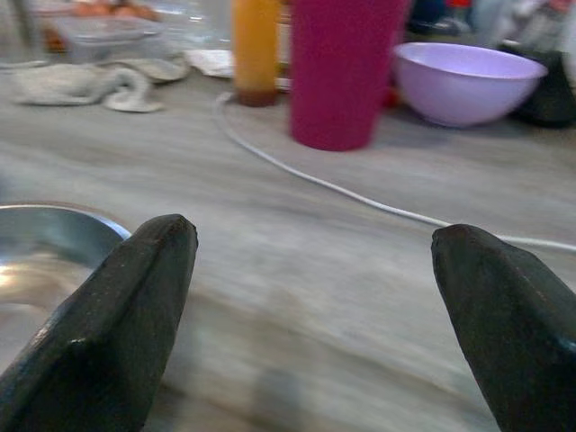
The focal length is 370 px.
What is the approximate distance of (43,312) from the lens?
0.521 feet

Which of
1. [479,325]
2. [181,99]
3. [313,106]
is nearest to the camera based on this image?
[479,325]

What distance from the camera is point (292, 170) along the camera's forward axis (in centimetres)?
28.6

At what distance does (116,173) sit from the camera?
0.889 ft

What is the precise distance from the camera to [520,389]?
64mm

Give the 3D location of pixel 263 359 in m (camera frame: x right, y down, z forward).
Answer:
(-0.010, 0.063, 0.154)

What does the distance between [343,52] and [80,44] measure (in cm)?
31.4

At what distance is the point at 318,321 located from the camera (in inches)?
6.73

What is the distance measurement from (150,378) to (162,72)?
44.0 centimetres

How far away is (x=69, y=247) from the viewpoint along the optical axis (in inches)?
7.02

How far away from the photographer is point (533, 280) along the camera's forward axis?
6.6 cm

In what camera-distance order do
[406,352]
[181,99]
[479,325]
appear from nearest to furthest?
[479,325] → [406,352] → [181,99]

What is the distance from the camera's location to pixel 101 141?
0.314 meters

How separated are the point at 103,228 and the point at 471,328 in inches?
6.22

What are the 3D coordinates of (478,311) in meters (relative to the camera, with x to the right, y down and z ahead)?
(0.041, 0.022, 0.077)

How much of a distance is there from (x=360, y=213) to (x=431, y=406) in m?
0.128

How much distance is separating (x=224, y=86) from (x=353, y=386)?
39.1cm

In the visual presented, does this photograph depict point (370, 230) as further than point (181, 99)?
No

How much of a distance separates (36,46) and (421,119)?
1.530 feet

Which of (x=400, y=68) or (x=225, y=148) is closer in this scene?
(x=225, y=148)

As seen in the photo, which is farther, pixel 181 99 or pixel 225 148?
pixel 181 99

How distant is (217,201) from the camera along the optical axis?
0.814 ft

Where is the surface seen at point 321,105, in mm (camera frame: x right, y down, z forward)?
(28, -86, 301)
